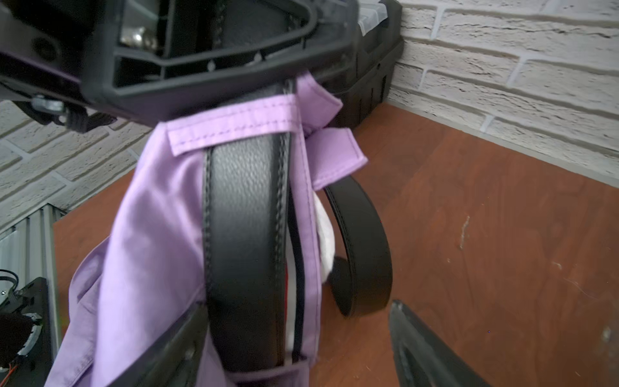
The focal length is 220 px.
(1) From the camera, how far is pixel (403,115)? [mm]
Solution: 462mm
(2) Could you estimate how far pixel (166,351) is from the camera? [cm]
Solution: 7cm
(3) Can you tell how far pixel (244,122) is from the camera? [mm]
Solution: 74mm
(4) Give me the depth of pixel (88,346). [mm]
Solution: 257mm
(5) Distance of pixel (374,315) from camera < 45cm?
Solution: yes
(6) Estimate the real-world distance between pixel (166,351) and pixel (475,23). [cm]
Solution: 50cm
